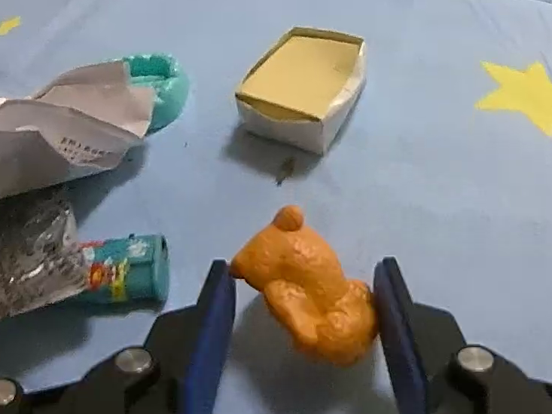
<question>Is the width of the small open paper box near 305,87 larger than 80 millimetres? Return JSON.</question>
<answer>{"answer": false}</answer>
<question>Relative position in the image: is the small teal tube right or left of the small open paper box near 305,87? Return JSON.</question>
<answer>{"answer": "left"}</answer>
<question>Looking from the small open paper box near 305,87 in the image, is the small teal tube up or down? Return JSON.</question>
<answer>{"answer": "down"}</answer>
